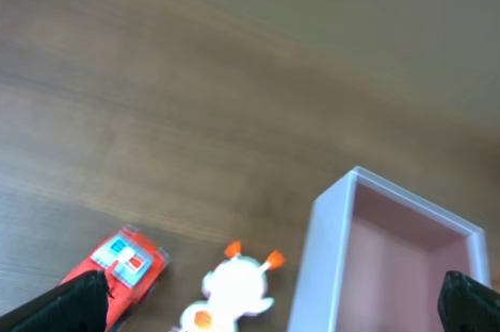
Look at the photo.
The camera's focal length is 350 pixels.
Query: Do I correct left or right to get aligned with the pink-and-white duck toy? Answer in a sentence.
Result: That's left.
Query: Could you tell me how far to the left or right the red toy fire truck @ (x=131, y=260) is from the fingers? Roughly is fine. Tell me briefly.
Result: Probably 0.11 metres to the left.
Query: How far forward, along the gripper's axis, is the pink-and-white duck toy from the tips of the jaws? Roughly is fine. Tell me briefly.
Result: Looks like 0.17 metres.
Query: How far ahead of the fingertips, along the gripper's axis, is the red toy fire truck? Roughly is fine. Tell me briefly.
Result: About 0.14 metres, forward only.
